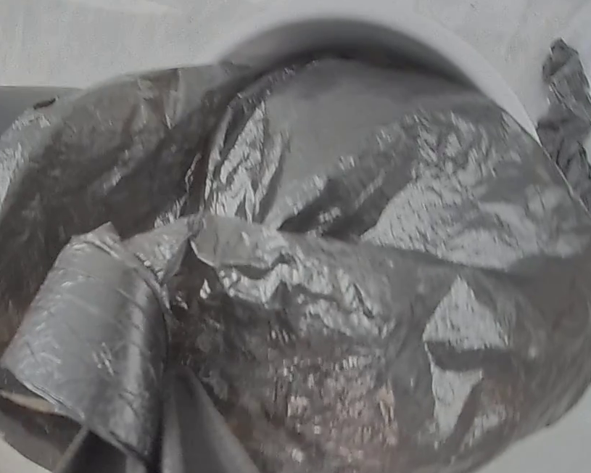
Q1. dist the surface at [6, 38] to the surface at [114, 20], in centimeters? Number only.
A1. 41.2

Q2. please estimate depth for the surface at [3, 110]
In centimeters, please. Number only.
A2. 31.3

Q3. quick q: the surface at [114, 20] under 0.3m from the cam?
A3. no

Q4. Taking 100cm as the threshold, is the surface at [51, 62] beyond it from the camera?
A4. no

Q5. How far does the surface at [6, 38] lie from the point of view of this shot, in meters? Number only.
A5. 0.610

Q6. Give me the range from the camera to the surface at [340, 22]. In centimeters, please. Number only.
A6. 16.9

